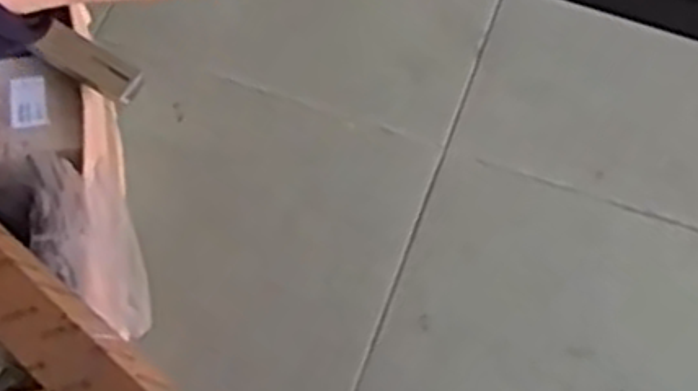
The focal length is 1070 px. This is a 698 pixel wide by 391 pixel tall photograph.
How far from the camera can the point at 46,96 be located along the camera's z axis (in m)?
0.940

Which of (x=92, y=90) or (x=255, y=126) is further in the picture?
(x=255, y=126)

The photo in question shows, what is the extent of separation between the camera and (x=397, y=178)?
1.115 m

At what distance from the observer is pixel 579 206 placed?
109.7cm

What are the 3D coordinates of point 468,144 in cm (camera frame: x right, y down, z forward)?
(12.6, -5.4, 113.2)

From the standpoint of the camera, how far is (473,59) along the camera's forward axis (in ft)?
3.820

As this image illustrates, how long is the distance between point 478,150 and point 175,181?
0.318 metres

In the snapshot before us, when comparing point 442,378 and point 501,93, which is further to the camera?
point 501,93

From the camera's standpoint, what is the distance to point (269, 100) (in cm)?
115.3

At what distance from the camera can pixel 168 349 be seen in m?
1.004

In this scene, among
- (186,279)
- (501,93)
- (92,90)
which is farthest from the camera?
(501,93)

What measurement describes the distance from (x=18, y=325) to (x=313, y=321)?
31.8 cm

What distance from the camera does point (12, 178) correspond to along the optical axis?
885 mm

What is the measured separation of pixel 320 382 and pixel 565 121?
37.9 cm

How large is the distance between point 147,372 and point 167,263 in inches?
11.99

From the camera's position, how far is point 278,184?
1.110m

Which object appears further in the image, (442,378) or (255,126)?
(255,126)

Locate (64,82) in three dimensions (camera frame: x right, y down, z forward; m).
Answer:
(-0.254, -0.101, 0.944)

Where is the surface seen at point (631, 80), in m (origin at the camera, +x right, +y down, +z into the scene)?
(0.294, -0.120, 1.127)

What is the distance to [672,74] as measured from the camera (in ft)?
3.659

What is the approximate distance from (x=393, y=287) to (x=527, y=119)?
238mm

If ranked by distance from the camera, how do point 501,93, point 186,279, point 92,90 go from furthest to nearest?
1. point 501,93
2. point 186,279
3. point 92,90

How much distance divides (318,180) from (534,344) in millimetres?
275
